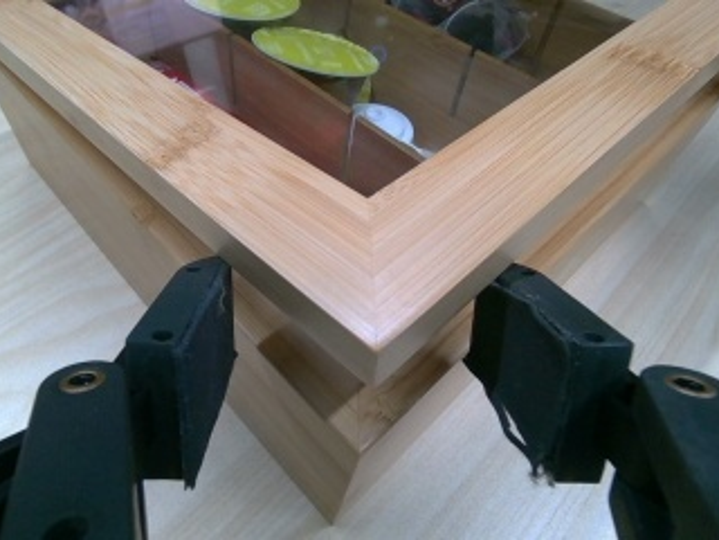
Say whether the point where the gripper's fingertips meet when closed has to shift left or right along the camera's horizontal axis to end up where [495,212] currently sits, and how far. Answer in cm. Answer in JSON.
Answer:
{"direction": "right", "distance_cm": 2.5}

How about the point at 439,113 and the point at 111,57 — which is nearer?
the point at 111,57

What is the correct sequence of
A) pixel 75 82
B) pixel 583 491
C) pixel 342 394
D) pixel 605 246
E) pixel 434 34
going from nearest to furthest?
1. pixel 342 394
2. pixel 75 82
3. pixel 583 491
4. pixel 434 34
5. pixel 605 246

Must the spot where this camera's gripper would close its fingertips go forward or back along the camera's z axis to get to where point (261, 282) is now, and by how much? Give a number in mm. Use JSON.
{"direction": "back", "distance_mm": 28}

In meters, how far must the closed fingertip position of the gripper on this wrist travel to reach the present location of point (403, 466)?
0.084

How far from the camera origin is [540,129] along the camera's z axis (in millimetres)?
107

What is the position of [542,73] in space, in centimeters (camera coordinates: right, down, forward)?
(9.1, -9.9, 25.3)

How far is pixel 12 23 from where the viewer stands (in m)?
0.153

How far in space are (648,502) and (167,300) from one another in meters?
0.075

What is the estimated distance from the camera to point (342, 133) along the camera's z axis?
17.2cm

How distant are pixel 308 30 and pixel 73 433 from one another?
20.3cm

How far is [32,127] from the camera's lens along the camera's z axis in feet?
0.589

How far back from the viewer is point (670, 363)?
8.24 inches

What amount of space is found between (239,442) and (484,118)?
0.531 ft

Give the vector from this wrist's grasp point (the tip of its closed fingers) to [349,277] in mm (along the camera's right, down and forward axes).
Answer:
(-1, -6, -34)

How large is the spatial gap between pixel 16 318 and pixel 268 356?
0.153 metres

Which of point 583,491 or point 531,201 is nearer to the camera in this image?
point 531,201

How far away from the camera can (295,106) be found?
0.601ft

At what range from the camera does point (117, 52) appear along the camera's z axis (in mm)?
139

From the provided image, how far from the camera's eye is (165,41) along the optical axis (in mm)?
209

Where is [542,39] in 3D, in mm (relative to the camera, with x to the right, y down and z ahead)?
(88, -112, 245)

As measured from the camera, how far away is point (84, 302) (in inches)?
7.58

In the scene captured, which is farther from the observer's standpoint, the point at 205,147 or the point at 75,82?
the point at 75,82

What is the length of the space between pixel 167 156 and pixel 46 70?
0.068 meters

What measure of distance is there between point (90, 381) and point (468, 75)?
18.9 cm

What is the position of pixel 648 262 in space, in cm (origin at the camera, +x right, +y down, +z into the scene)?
(13.4, -0.4, 24.0)

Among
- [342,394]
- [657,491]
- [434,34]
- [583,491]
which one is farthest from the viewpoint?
[434,34]
